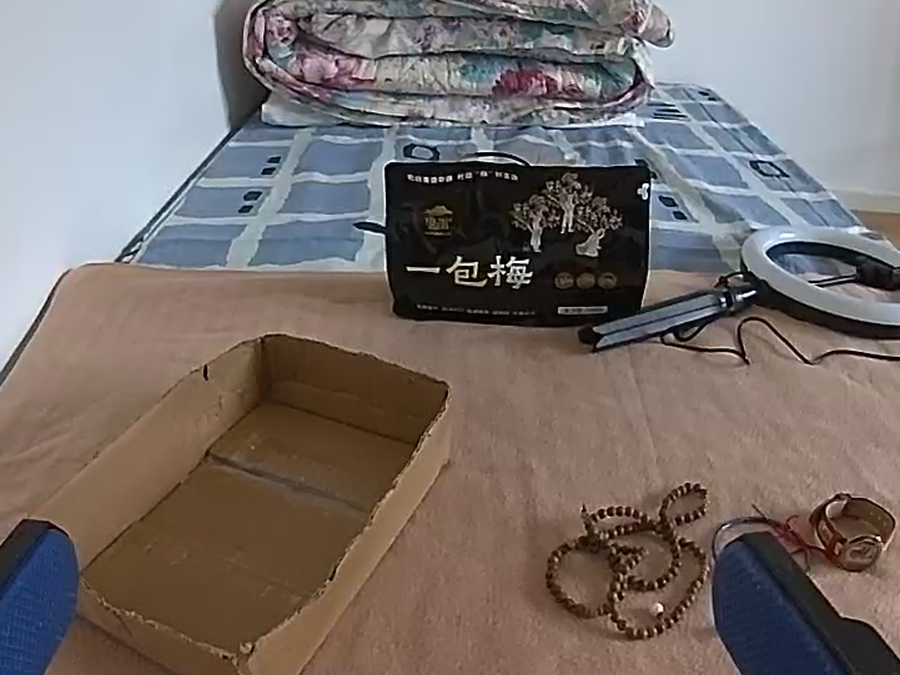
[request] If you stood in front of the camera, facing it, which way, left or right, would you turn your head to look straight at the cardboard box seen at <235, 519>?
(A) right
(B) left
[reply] (A) right
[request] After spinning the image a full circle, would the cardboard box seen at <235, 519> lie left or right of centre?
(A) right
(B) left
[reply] (B) left
